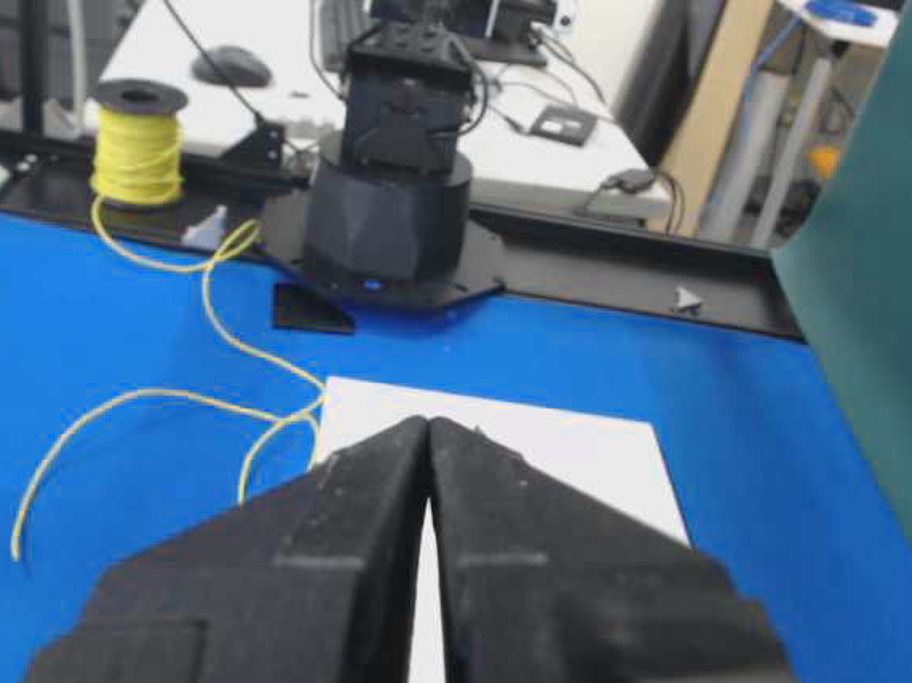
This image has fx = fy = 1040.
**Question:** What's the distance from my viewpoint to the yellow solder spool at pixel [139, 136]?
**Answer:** About 79.9cm.

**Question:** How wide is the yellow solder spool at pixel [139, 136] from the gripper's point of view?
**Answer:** About 6.4cm.

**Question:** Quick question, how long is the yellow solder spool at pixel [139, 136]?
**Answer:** About 9.8cm.

